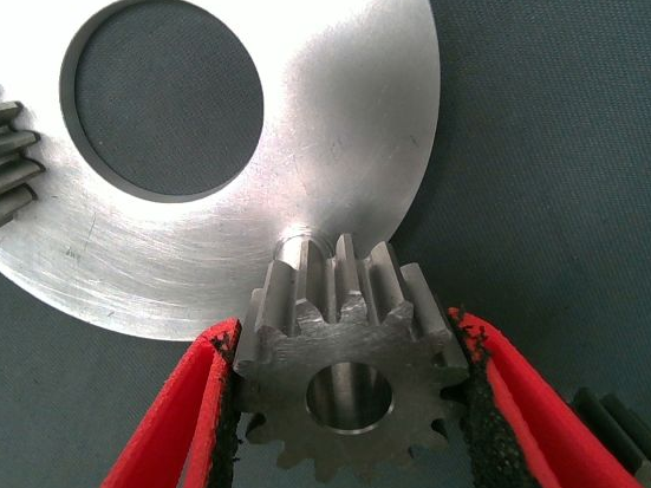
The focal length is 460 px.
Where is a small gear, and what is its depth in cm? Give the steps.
Position in the image: (350, 353)
Edge pixels: (235, 368), (459, 347)
Span in the image = sqrt((459 - 235)^2 + (368 - 347)^2) = 225 px
Actual span ≈ 3.9 cm
Depth = focal length * actual span / span in the image = 460 * 3.9 / 225 = 8.0 cm
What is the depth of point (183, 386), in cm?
7.3
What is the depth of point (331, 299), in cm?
8.0
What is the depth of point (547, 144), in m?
0.125
